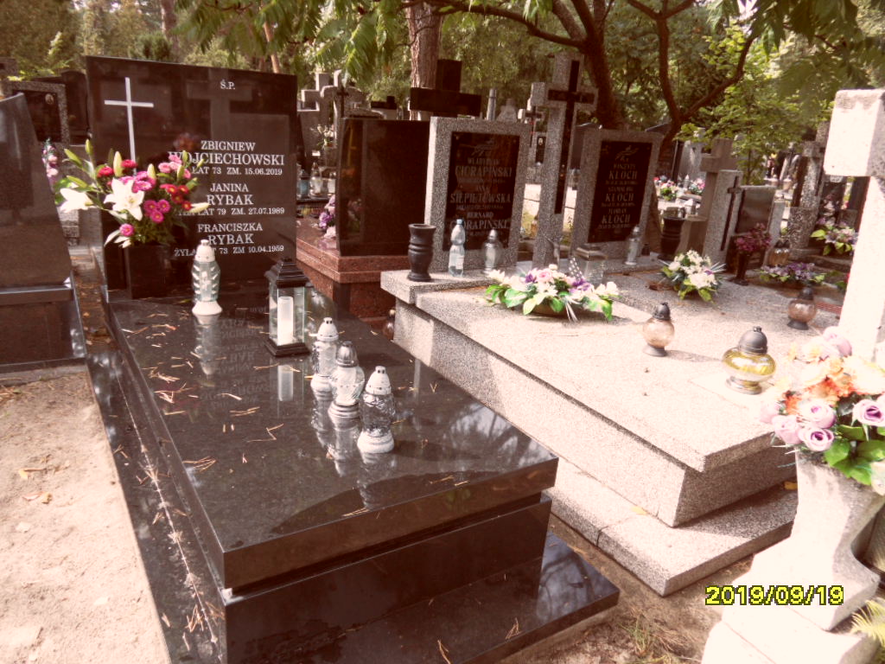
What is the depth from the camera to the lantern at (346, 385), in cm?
172.1
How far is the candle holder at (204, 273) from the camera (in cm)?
245.5
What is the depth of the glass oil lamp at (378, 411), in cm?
160.6
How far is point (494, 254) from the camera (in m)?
3.659
